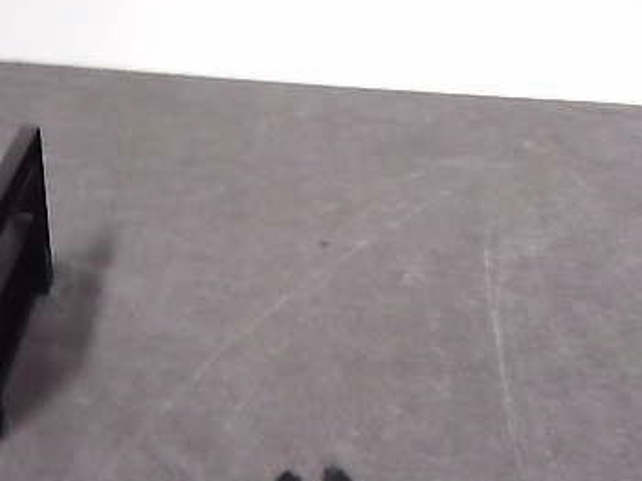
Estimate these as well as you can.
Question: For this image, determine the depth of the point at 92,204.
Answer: 481 mm

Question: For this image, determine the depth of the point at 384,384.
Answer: 357 mm

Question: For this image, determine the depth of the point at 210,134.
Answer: 600 mm

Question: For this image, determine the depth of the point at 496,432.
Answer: 336 mm

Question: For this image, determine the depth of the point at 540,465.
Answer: 320 mm

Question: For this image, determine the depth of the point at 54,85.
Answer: 656 mm

